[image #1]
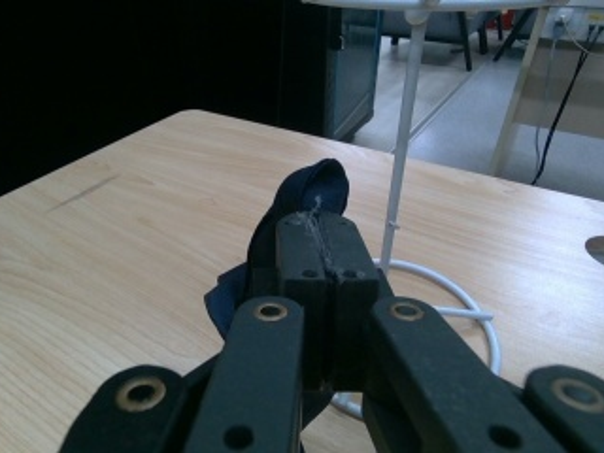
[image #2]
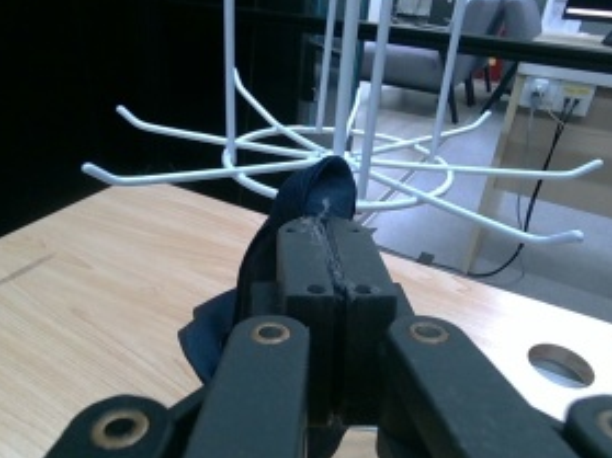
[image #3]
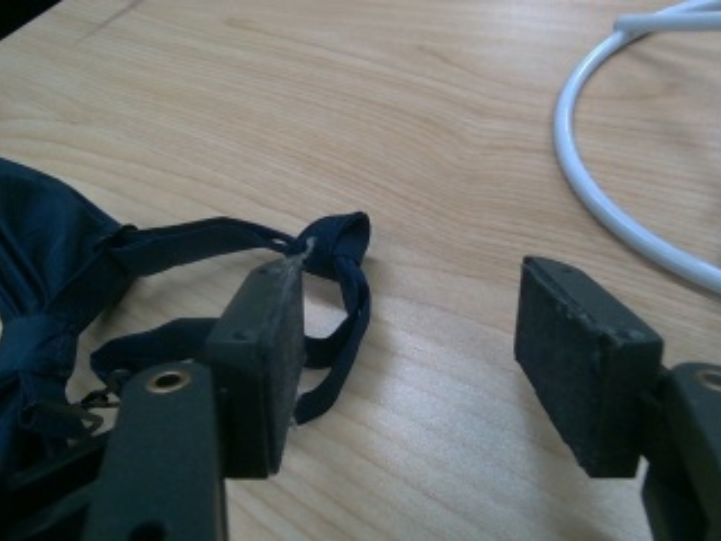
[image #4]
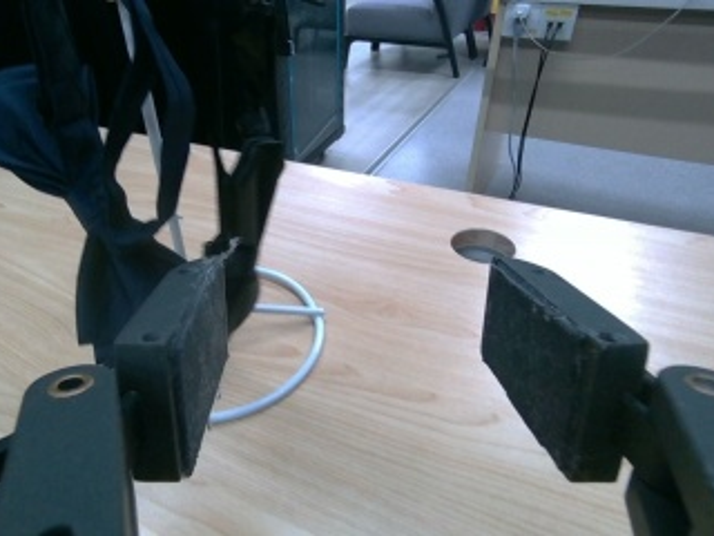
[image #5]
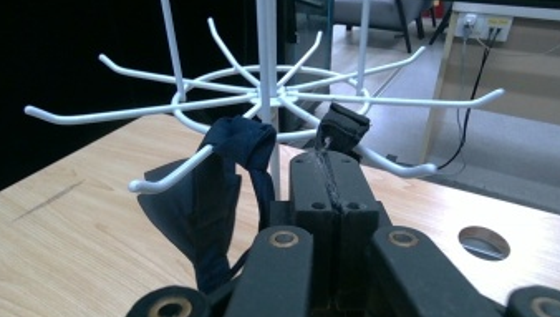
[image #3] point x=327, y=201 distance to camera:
160 mm
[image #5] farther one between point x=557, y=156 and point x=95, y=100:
point x=557, y=156
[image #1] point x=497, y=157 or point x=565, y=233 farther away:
point x=497, y=157
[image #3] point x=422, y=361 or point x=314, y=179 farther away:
point x=314, y=179
